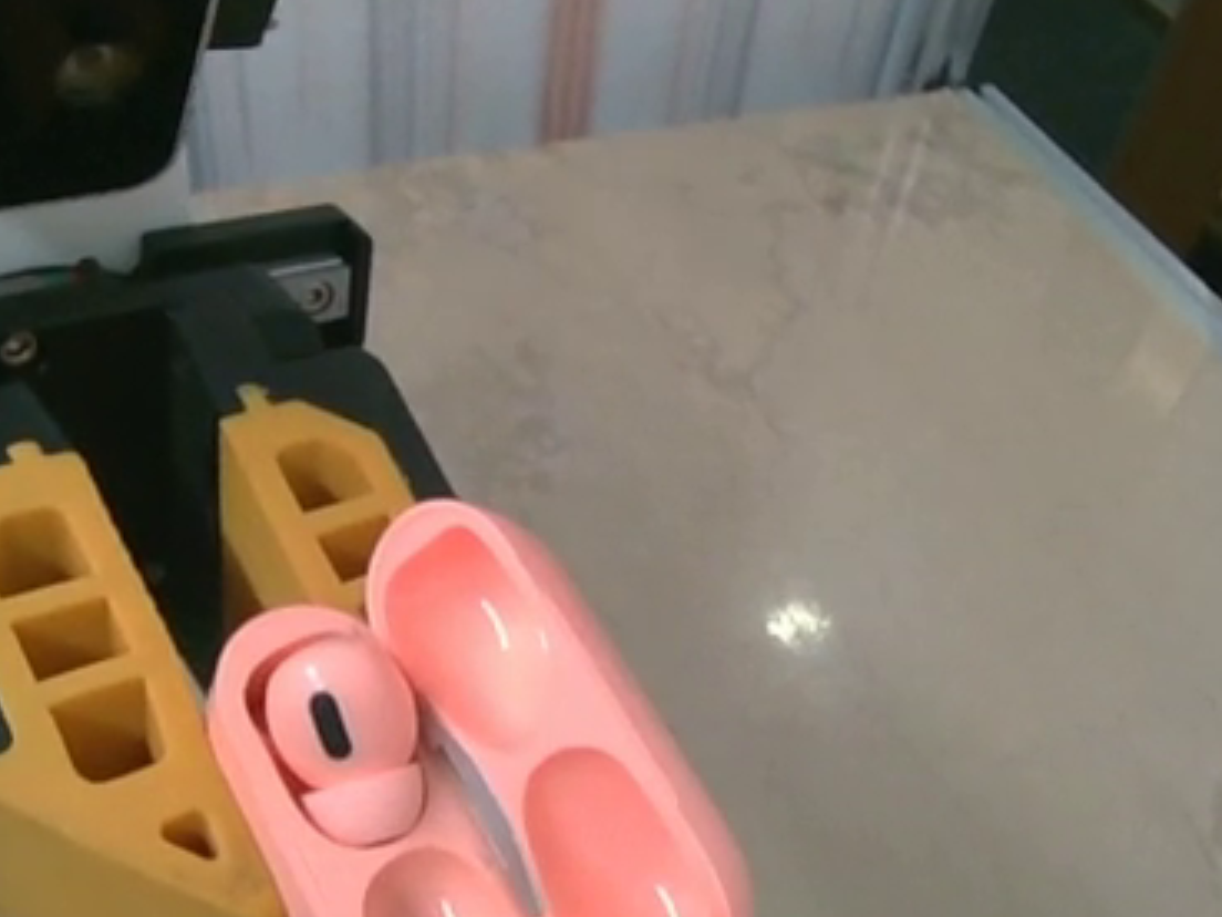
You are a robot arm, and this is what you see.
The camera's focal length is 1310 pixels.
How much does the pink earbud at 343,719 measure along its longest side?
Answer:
2.1 cm.
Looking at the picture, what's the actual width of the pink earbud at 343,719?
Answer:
1.4 cm.
